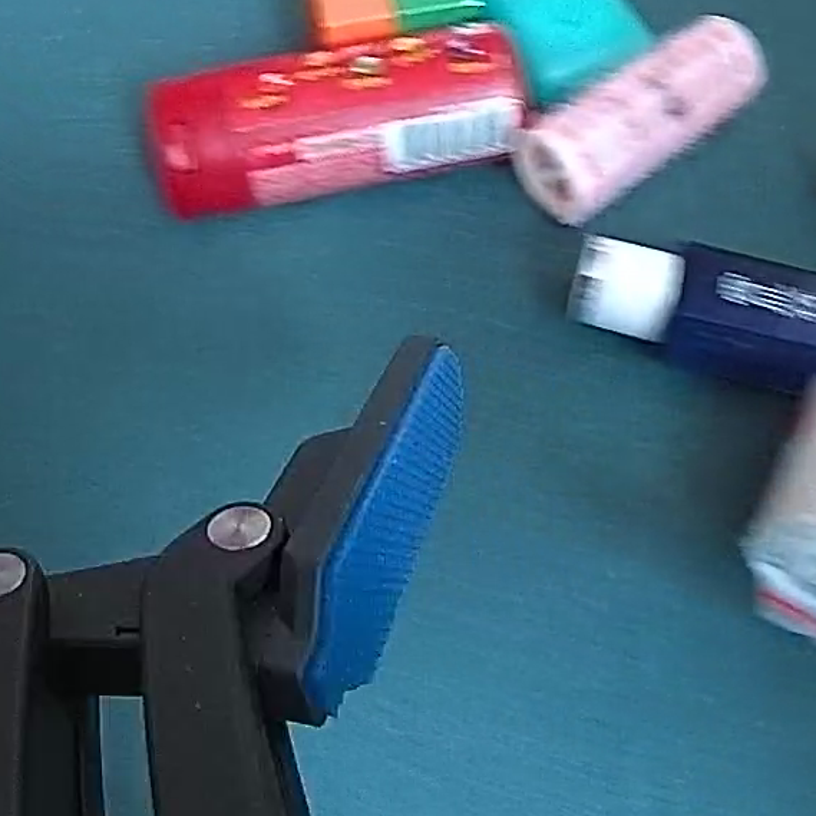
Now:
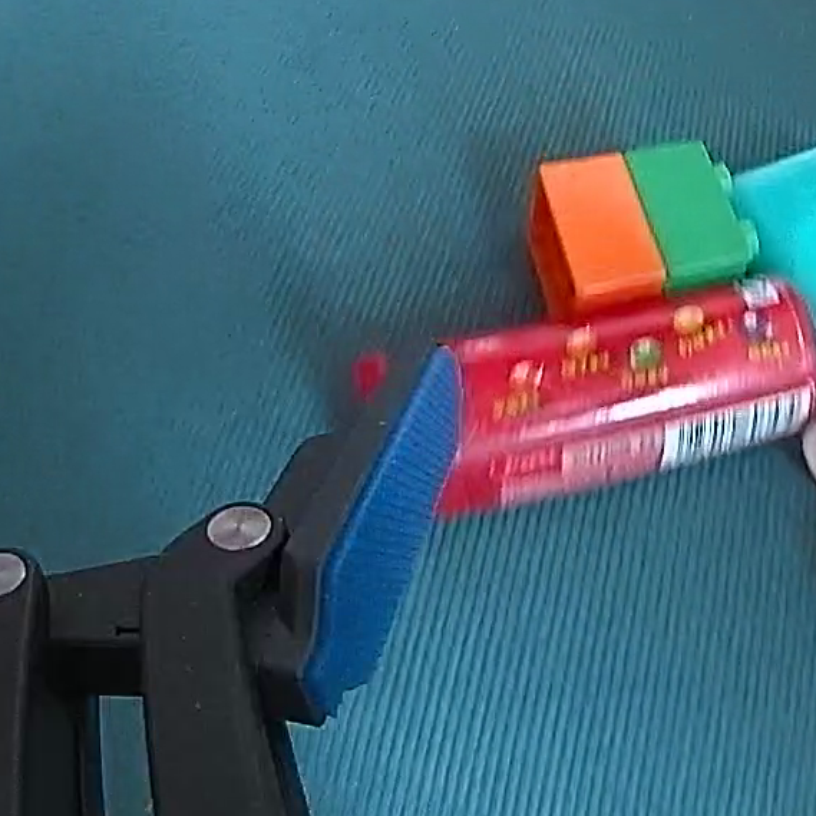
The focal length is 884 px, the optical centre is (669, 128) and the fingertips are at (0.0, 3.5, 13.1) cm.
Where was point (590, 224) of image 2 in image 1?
out of view
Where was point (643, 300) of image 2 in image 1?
[376, 34]
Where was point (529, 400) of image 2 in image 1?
[273, 100]
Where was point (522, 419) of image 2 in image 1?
[267, 115]
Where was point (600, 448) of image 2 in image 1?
[334, 142]
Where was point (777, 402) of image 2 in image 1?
[483, 111]
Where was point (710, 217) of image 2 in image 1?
out of view
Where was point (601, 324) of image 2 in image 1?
[338, 49]
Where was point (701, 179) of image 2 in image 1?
out of view
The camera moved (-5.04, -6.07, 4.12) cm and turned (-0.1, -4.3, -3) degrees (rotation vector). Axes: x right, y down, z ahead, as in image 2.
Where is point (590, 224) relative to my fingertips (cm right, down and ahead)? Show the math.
In image 1: out of view, so can't triangulate
Depth by eye ≈ 17.9 cm
Right of the camera = (x − centre x) × depth ÷ focal length = (590 − 669) × 17.9 ÷ 884 = -1.6 cm
Down from the camera = (y − centre y) × depth ÷ focal length = (224 − 128) × 17.9 ÷ 884 = 1.9 cm
Offset = (right, down, depth) − fingertips = (-1.6, 1.9, 17.9) − (0.0, 3.5, 13.1) = (-1.6, -1.6, 4.8) cm
Would the fingertips close on that exact spot? no
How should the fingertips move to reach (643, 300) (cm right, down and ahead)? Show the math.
In image 1: (376, 34)
Lens distortion: small
Without the rotation = (376, 34) rotated by (0.1, 4.3, 3) degrees = (453, 21)
Parallax in y = 21 − 300 = -279 px
Pixels from centre = 21 − 128 = -107 px
Depth = (focal length × move down − pixels from centre × move ahead) ÷ parallax = (884 × (-6.07) − (-107) × 4.12) ÷ (-279) = (-5365.88 − (-440.84)) ÷ (-279) = -4925.04 ÷ (-279) = 17.7 cm
Right of the camera = (x − centre x) × depth ÷ focal length = (643 − 669) × 17.7 ÷ 884 = -0.5 cm
Down from the camera = (y − centre y) × depth ÷ focal length = (300 − 128) × 17.7 ÷ 884 = 3.4 cm
Offset = (right, down, depth) − fingertips = (-0.5, 3.4, 17.7) − (0.0, 3.5, 13.1) = (-0.5, -0.1, 4.6) cm
Would the fingertips close on that exact spot? no
